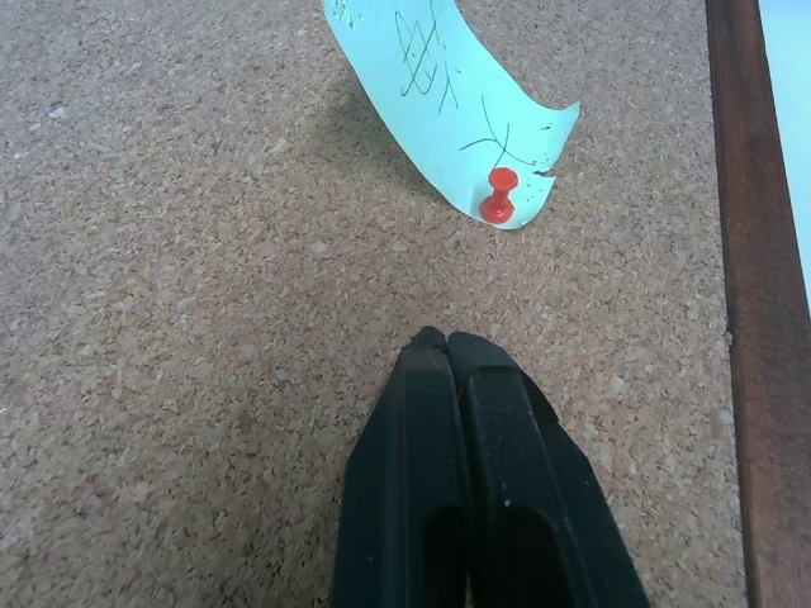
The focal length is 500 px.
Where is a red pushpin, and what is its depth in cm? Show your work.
Position in the image: (497, 209)
Edge pixels: (492, 223), (509, 169)
Size in the image = √((509 − 492)² + (223 − 169)²) = 57 px
Physical size ≈ 1.4 cm
Distance = focal length × physical size ÷ size in the image = 500 × 1.4 ÷ 57 = 12.3 cm
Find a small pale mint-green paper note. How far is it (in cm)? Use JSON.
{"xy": [454, 110], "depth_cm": 13.4}
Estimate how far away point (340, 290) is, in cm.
11.2
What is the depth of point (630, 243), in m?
0.125
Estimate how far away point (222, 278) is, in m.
0.112
